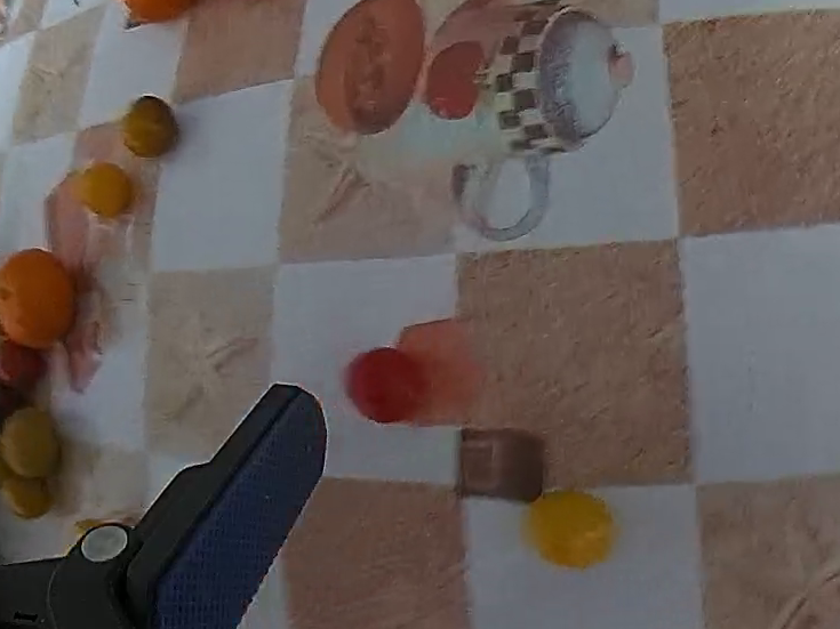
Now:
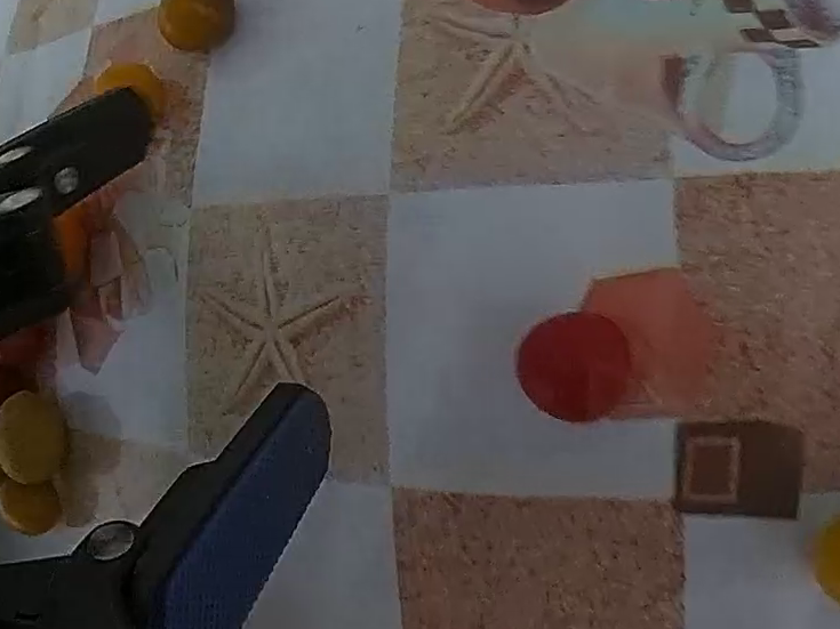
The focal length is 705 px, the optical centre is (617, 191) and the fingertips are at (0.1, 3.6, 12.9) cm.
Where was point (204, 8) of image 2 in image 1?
[154, 126]
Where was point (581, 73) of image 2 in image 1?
[400, 178]
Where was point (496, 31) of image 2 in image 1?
[346, 147]
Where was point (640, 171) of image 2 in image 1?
[435, 250]
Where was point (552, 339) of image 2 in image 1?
[371, 369]
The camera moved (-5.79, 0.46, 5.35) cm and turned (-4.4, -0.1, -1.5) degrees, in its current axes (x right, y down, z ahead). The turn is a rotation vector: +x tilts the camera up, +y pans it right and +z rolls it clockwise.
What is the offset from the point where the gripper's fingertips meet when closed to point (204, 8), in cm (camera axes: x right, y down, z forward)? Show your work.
Match in image 1: (154, 126)
Lens distortion: too large to triangulate
Depth ≈ 16.0 cm
Right of the camera ≈ -11.0 cm
Down from the camera ≈ -4.9 cm
Offset = (right, down, depth) - fingertips = (-11.0, -4.9, 16.0) - (0.1, 3.6, 12.9) = (-11.1, -8.5, 3.1) cm
Is that point where the fingertips would close? no
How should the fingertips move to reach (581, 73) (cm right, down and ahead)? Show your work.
Match in image 1: (400, 178)
Lens distortion: small
Without the rotation = (400, 178) rotated by (4.4, 0.1, 1.5) degrees = (401, 118)
Shift in x = 401 - 581 = -180 px
Pixels from centre = 401 - 617 = -216 px
Depth = (focal length · move right - pixels from centre · move ahead) / shift = (705 · (-5.79) - (-216) · 5.35) / (-180) = (-4081.95 - (-1155.6)) / (-180) = -2926.35 / (-180) = 16.3 cm
Right of the camera = (x - centre x) · depth / focal length = (581 - 617) · 16.3 / 705 = -0.8 cm
Down from the camera = (y - centre y) · depth / focal length = (73 - 191) · 16.3 / 705 = -2.7 cm
Offset = (right, down, depth) - fingertips = (-0.8, -2.7, 16.3) - (0.1, 3.6, 12.9) = (-0.9, -6.3, 3.4) cm
Is that point where the fingertips would close? no
